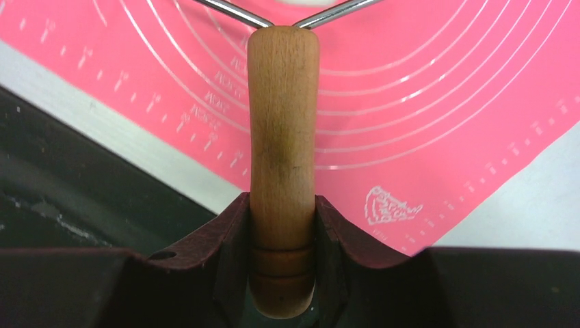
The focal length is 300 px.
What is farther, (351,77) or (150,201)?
(150,201)

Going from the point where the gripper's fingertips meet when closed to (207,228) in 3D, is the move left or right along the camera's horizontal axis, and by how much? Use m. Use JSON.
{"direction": "left", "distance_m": 0.023}

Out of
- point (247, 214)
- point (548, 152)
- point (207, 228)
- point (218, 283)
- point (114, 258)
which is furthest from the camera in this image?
point (548, 152)

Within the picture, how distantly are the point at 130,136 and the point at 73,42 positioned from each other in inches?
2.14

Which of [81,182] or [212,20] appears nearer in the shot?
[212,20]

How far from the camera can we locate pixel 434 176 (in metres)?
0.207

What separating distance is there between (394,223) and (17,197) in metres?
0.252

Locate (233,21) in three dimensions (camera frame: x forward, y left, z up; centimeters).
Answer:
(15.2, 2.8, 7.3)

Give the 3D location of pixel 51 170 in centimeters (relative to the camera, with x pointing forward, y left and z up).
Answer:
(17.7, 14.2, -0.4)

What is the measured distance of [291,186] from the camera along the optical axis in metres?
0.119

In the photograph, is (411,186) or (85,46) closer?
(85,46)

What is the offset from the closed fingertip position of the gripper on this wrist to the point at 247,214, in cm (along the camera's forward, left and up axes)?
(-2.4, 1.4, -0.3)

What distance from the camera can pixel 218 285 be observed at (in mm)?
75

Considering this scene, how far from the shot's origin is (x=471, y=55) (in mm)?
173

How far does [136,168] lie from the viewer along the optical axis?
182 mm

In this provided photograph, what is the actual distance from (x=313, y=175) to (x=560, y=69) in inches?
7.08

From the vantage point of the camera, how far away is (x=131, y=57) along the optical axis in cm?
15.4

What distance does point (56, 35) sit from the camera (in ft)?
0.481

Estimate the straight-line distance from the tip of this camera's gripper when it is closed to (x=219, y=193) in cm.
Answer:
6.3

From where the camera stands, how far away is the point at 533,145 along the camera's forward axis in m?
0.205

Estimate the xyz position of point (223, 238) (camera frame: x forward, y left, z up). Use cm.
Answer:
(8.8, 1.9, -2.2)

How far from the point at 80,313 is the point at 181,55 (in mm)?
150

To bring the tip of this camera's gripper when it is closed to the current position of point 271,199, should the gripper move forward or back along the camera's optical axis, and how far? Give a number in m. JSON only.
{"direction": "back", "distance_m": 0.030}

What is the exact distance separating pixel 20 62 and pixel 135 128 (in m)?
0.062

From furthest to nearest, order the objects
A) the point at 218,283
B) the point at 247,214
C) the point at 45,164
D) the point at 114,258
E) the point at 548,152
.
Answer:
the point at 548,152, the point at 45,164, the point at 247,214, the point at 218,283, the point at 114,258

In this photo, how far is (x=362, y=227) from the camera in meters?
0.220

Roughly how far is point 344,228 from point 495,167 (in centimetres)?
17.4
